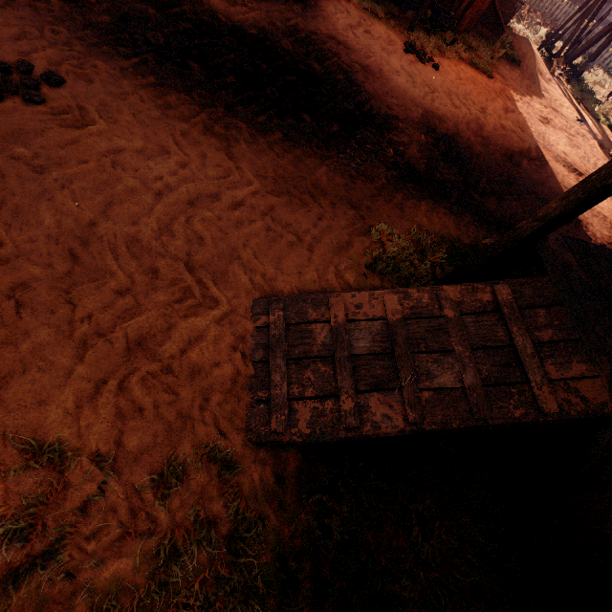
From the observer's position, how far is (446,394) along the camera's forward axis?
211 cm

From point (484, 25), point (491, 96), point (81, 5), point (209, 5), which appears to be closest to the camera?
point (81, 5)

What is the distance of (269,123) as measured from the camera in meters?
3.59

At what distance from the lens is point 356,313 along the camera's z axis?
239cm

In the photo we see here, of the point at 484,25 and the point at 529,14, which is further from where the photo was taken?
the point at 529,14

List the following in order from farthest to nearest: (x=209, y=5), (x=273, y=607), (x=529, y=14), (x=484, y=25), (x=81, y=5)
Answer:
1. (x=529, y=14)
2. (x=484, y=25)
3. (x=209, y=5)
4. (x=81, y=5)
5. (x=273, y=607)

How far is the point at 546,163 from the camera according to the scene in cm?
648

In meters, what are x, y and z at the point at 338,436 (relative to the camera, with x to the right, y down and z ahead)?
(0.22, 0.86, 2.01)

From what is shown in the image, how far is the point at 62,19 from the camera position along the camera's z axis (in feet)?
10.2

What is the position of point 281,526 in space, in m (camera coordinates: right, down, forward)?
(-0.15, 1.35, 1.87)

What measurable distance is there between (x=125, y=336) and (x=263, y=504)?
138 cm

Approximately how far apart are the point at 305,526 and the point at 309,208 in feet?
8.94

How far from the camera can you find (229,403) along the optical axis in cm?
208

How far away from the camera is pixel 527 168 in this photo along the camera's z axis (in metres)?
5.95

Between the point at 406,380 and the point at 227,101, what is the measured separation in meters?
3.55

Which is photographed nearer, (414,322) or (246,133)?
(414,322)

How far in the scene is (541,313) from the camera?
2322mm

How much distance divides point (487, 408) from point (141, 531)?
2.19 m

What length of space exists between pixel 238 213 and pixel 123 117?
1.39 meters

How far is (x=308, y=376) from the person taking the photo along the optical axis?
2.19 metres

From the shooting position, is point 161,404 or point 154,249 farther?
point 154,249

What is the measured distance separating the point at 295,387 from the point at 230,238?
1.40m

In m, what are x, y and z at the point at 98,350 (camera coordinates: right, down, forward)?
(-1.30, 0.28, 1.92)
